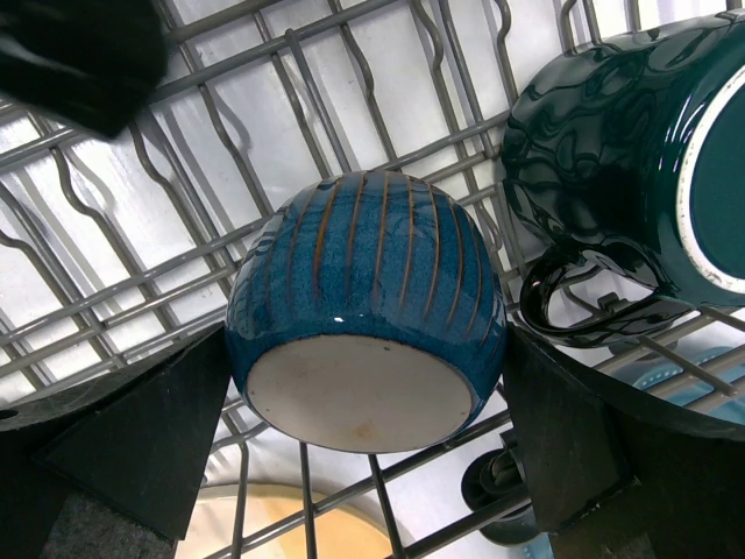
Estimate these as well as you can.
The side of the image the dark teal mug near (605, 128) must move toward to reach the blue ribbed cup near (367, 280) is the left.
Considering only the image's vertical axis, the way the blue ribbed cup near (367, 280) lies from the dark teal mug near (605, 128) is down.
